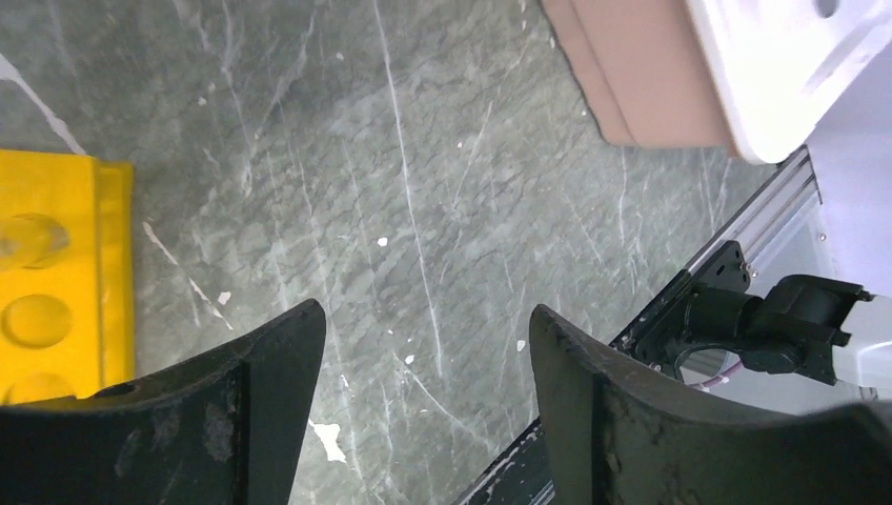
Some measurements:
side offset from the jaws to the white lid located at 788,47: Right 22.3 cm.
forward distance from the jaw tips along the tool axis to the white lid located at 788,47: 20.5 cm.
